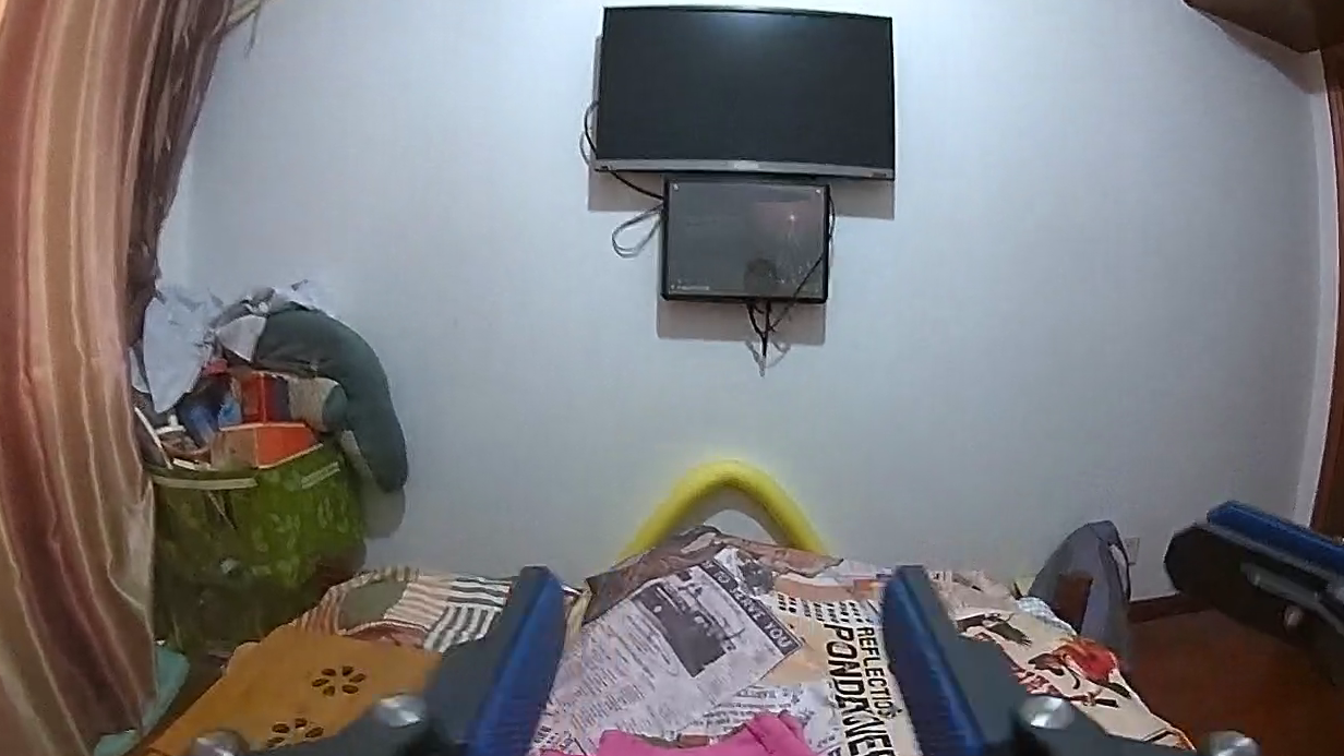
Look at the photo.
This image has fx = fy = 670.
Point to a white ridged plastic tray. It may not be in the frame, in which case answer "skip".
skip

width check, the smaller screen vs 3 ft: is it wider
Return a boolean. It may not be in the frame, in which case answer "skip".
False

